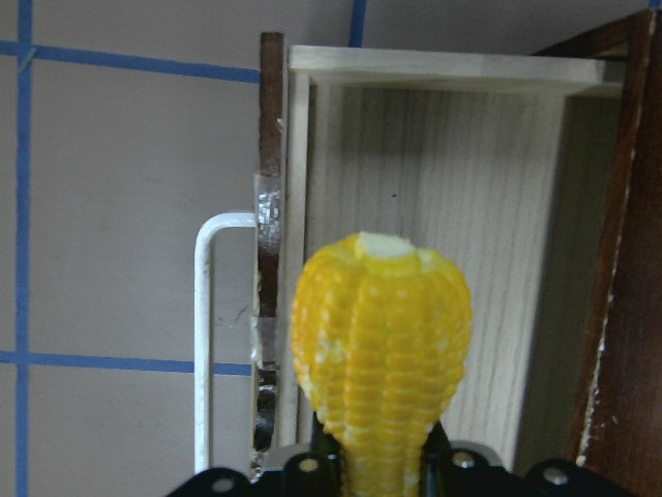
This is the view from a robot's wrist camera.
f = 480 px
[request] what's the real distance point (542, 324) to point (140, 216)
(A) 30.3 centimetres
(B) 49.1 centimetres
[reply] A
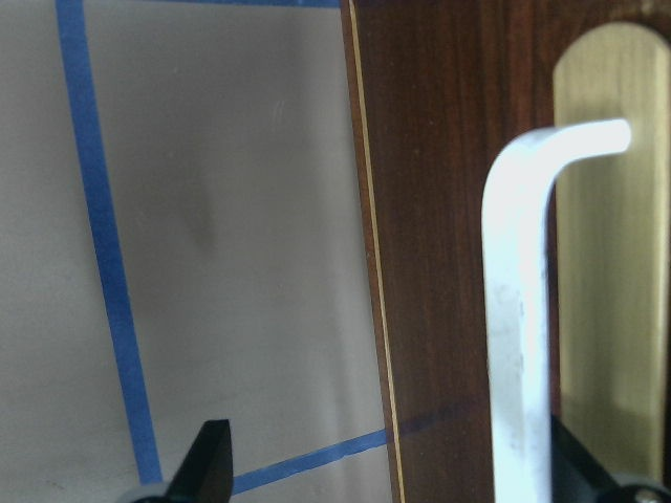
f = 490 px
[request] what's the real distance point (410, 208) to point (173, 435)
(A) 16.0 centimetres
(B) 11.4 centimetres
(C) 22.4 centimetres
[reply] A
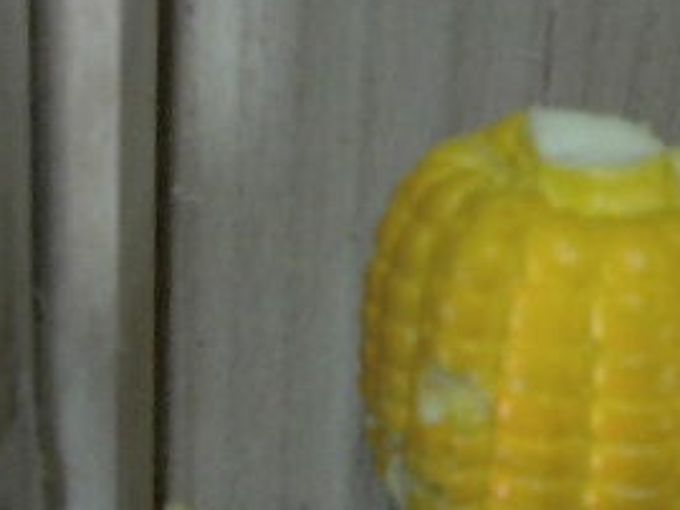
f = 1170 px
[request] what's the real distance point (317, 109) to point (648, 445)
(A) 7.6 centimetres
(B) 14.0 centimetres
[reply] A
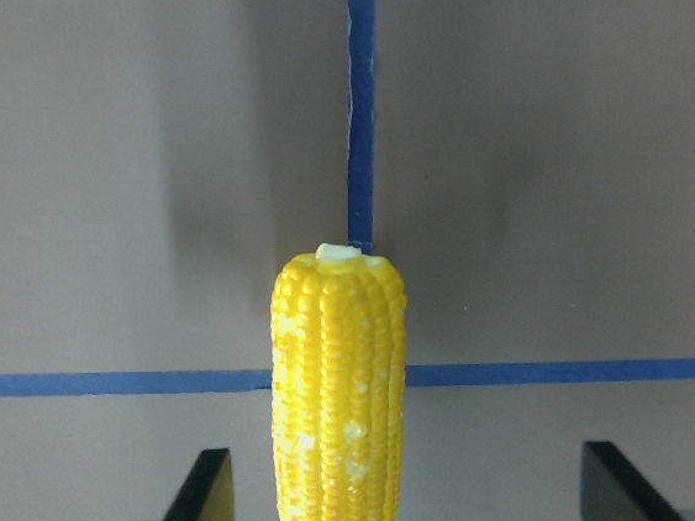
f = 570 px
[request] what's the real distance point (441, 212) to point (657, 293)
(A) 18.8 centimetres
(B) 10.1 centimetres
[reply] B
